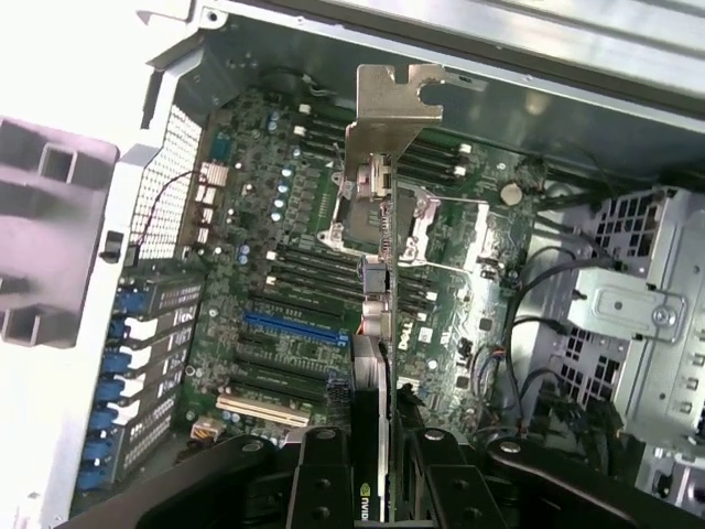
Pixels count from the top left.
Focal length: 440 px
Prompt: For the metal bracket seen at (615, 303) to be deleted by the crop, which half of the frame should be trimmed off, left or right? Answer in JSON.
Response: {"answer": "right"}

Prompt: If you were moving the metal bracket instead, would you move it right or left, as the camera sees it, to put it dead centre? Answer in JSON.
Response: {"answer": "left"}

